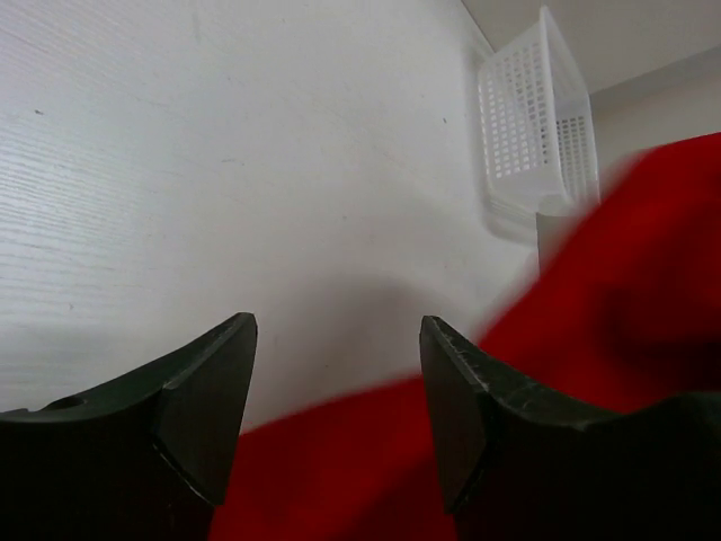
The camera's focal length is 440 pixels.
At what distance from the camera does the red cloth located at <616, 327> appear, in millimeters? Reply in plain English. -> It's 199 mm away.
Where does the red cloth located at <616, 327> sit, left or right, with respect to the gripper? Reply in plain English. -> From what I can see, right.
